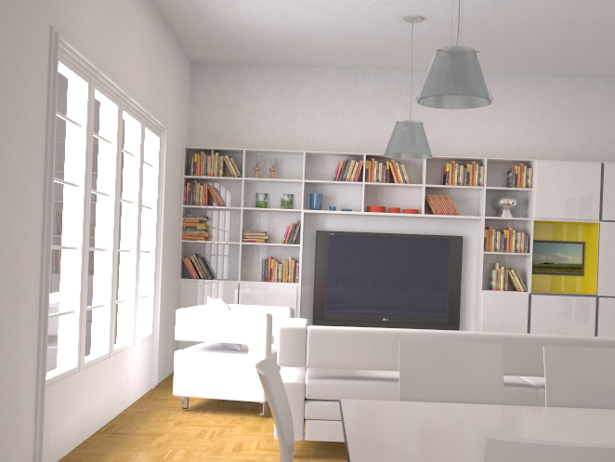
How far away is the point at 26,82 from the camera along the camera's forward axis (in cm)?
428

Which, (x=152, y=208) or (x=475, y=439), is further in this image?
(x=152, y=208)

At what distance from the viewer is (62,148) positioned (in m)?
5.05

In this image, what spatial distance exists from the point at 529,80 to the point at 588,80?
2.23ft

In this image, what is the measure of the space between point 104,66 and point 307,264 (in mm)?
4166

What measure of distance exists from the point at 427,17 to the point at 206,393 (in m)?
3.84

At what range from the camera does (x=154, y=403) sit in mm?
7008

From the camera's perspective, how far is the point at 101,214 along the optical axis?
6.00 m

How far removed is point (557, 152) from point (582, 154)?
277 millimetres

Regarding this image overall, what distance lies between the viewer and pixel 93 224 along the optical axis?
5.79 m

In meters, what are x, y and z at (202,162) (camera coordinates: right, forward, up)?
(-1.18, 9.23, 0.77)

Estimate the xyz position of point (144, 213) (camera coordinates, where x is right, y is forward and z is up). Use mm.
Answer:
(-1471, 7448, 158)

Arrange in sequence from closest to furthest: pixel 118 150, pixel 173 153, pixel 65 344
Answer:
1. pixel 65 344
2. pixel 118 150
3. pixel 173 153

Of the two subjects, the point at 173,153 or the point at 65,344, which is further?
the point at 173,153

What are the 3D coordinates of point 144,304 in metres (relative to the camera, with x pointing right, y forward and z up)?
(-1.50, 7.57, -0.68)

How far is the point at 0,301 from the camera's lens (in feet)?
13.1

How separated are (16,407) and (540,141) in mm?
6974

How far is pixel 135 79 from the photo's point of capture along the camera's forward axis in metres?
6.71

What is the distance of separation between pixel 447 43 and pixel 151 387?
14.6 feet

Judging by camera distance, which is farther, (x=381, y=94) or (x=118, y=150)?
(x=381, y=94)

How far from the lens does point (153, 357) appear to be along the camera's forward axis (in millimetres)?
7812

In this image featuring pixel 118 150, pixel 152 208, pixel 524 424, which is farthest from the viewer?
pixel 152 208

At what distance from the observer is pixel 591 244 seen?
9297 millimetres
